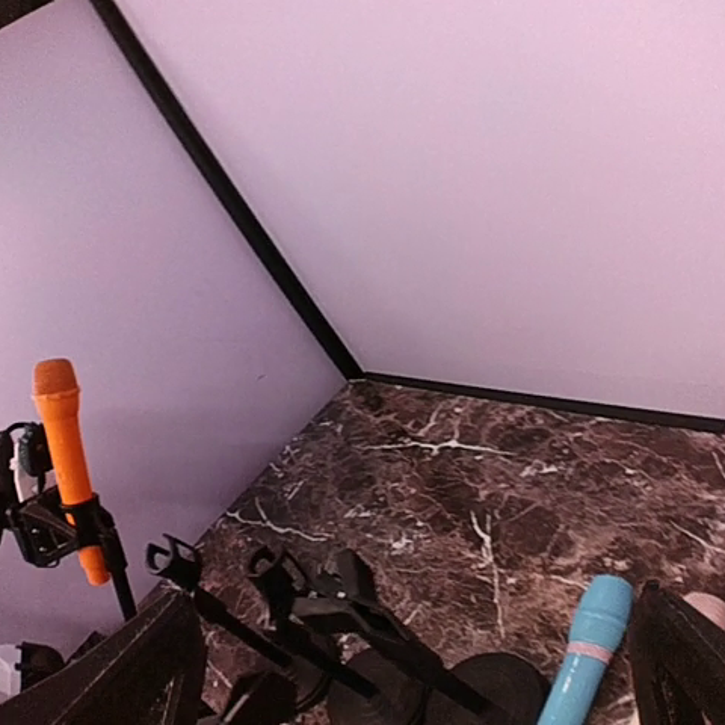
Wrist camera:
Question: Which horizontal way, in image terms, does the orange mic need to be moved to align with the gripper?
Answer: Right

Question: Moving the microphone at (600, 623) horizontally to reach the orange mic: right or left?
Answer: Left

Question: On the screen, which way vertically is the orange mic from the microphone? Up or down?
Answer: Up

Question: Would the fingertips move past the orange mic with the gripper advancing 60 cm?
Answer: Yes

